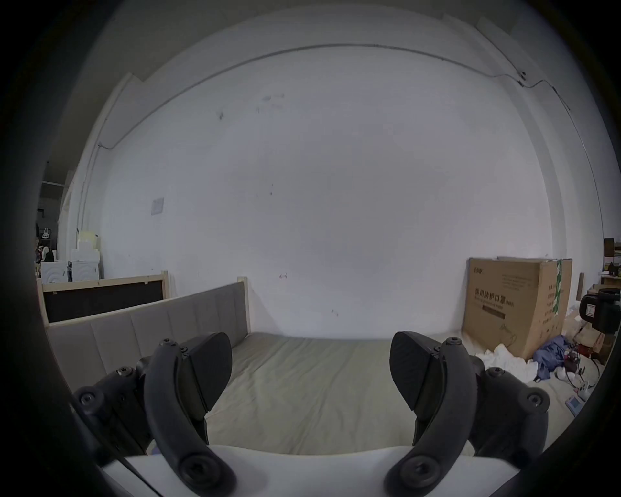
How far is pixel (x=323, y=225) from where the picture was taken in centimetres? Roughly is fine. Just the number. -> 111
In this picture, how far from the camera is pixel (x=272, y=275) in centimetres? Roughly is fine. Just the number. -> 116
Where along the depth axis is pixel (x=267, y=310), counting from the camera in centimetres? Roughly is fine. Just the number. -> 116
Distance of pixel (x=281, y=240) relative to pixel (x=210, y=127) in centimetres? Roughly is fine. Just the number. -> 131
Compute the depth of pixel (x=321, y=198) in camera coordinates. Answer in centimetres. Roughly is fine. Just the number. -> 111
